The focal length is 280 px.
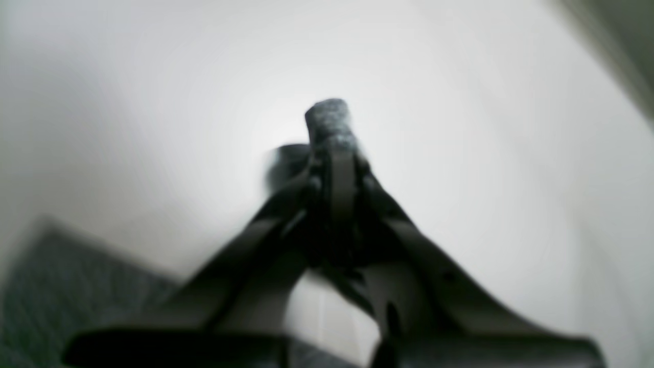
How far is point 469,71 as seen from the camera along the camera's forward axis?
25.5 cm

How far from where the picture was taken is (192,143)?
145 mm

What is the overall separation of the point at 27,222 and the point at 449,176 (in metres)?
0.24

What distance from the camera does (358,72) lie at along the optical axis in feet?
0.66

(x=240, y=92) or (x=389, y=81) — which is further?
(x=389, y=81)

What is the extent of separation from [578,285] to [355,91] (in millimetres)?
265

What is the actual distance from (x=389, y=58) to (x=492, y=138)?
4.65 inches

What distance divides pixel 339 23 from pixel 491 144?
163 millimetres

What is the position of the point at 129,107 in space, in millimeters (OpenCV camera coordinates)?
(-101, -39, 137)

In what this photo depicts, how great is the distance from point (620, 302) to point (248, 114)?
1.266 feet

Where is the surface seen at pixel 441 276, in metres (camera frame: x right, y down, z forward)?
(0.025, 0.021, 0.064)

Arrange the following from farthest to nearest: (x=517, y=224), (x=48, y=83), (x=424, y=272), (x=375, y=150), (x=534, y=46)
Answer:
(x=534, y=46) > (x=517, y=224) > (x=375, y=150) > (x=48, y=83) > (x=424, y=272)

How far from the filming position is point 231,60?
0.16 metres

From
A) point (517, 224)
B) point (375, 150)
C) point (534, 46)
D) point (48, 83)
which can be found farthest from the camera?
point (534, 46)

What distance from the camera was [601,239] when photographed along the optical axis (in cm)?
28.3

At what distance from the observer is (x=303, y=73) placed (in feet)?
0.60

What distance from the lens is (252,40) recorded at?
17.2cm

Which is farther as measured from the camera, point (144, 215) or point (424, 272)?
point (144, 215)

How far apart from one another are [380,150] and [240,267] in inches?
5.75

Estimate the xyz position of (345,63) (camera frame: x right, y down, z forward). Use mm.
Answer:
(9, -88, 197)

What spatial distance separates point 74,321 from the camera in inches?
4.45

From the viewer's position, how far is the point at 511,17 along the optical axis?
1.019 ft
